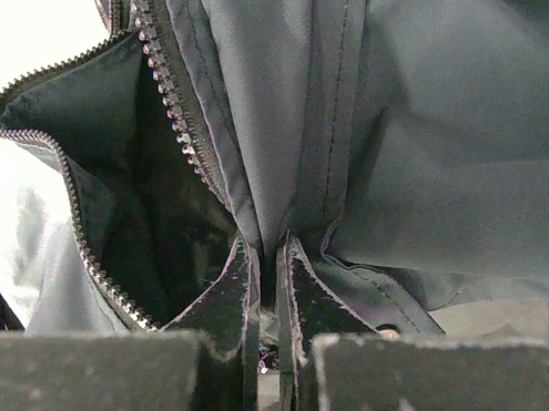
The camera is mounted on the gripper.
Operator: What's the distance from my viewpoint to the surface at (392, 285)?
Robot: 16.7 cm
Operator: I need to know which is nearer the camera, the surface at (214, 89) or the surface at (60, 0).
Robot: The surface at (214, 89)
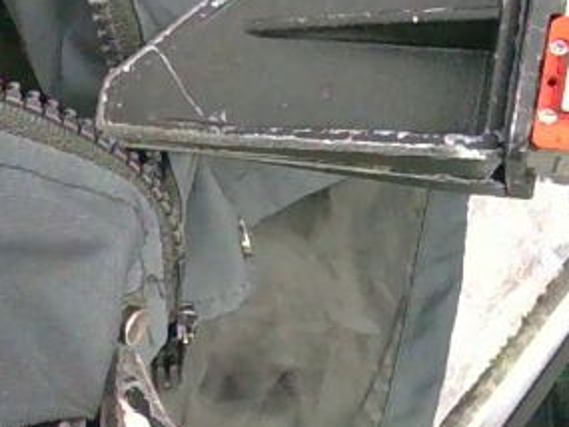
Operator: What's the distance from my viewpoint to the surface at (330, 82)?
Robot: 16.8 cm
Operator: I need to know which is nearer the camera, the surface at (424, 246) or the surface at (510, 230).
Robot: The surface at (424, 246)
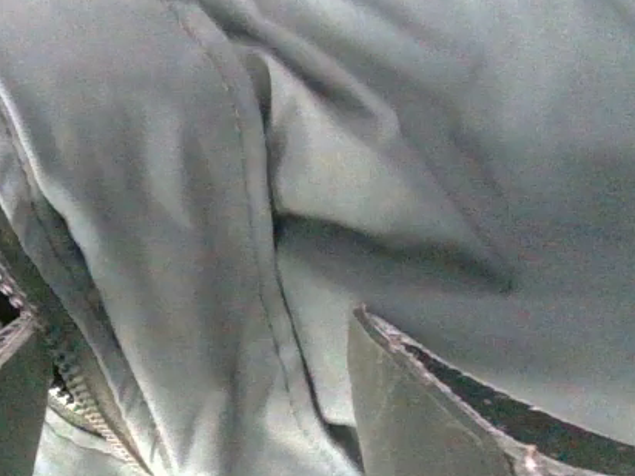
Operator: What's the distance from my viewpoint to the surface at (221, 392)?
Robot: 15.3 cm
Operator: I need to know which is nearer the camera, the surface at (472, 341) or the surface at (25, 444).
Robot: The surface at (25, 444)
